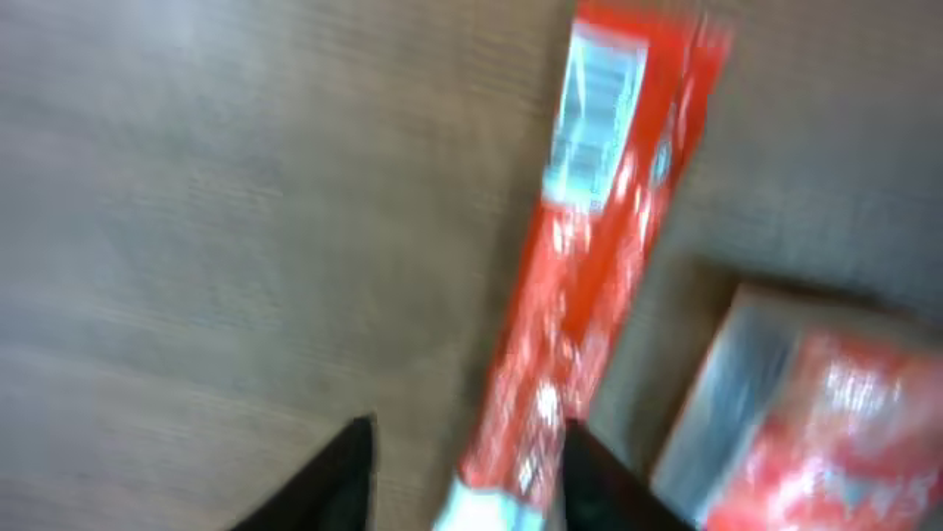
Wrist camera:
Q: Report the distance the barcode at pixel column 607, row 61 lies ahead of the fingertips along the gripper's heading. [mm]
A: 33 millimeters
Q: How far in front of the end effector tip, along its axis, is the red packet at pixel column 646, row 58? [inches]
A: 1.3 inches
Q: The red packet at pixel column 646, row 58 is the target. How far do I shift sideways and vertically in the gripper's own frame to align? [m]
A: right 0.036 meters / up 0.069 meters
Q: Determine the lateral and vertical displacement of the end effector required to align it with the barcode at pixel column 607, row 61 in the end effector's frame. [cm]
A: right 2.8 centimeters / up 6.9 centimeters
